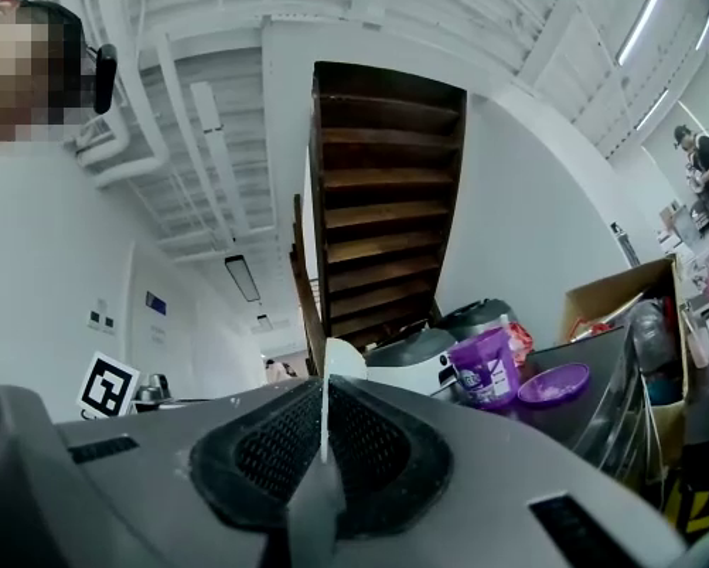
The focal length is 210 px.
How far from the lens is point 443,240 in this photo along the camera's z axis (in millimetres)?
1993

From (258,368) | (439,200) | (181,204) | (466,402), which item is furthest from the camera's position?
(258,368)

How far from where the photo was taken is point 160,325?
4.156 feet

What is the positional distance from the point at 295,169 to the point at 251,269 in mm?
1869

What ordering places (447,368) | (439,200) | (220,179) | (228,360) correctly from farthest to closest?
(228,360) > (439,200) > (220,179) > (447,368)

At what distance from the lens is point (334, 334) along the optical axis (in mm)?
2058

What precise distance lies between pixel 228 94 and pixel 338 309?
184.3cm

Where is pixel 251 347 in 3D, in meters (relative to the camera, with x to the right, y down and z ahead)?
(-2.167, 1.390, 4.136)

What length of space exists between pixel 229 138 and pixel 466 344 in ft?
5.74

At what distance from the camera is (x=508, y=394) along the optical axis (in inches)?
16.94

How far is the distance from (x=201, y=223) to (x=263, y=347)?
3891 mm

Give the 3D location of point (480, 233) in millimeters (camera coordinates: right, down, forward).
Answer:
(1059, -410, 1657)

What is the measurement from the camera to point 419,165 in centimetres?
158.0

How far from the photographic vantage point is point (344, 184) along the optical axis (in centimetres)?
131.7

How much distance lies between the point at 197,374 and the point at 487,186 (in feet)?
10.14

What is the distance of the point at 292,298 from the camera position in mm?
4068

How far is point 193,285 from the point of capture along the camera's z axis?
2.06 metres

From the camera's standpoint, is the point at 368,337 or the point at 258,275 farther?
the point at 258,275

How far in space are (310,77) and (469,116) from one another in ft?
4.29

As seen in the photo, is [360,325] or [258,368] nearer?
[360,325]

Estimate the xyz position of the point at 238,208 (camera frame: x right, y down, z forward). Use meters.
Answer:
(-0.906, -0.593, 1.466)

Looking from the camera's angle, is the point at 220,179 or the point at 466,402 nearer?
the point at 466,402

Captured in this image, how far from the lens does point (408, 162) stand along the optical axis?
1.51 m
